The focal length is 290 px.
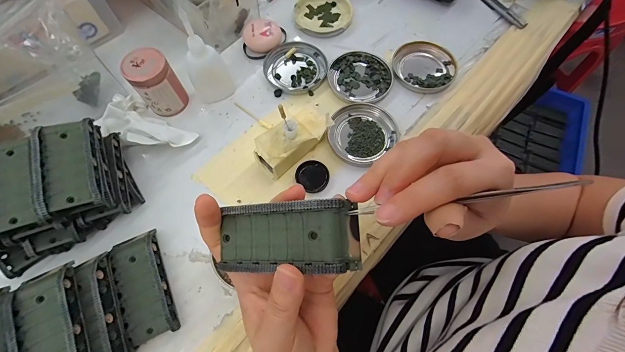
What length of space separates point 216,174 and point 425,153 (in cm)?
23.1

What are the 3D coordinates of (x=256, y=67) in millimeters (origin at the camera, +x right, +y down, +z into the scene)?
(-73, -140, 381)

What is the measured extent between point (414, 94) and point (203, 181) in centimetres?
26.9

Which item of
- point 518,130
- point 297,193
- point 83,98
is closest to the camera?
point 297,193

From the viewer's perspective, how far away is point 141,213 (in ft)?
1.005

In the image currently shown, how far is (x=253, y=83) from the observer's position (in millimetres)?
371

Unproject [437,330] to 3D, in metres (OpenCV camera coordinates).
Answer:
(0.123, 0.152, 0.289)

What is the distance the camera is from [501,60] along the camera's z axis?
1.249 ft

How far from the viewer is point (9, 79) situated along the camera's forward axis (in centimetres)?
35.5

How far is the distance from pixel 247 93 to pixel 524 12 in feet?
1.337

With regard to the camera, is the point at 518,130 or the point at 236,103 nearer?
the point at 236,103

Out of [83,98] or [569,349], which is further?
[83,98]

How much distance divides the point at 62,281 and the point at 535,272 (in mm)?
376

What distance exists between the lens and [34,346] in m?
0.226

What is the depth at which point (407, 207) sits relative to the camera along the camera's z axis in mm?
160

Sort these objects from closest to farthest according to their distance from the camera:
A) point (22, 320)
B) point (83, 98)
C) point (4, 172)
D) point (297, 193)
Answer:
point (297, 193) → point (22, 320) → point (4, 172) → point (83, 98)

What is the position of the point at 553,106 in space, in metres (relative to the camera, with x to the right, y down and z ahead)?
(0.782, -0.226, 0.957)

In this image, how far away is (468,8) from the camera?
16.91 inches

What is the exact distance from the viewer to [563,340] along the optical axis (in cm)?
18.1

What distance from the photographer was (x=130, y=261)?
0.902 ft

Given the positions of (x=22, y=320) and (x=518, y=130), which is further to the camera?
(x=518, y=130)

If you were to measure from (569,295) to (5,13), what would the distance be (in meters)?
0.559

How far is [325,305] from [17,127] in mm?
401
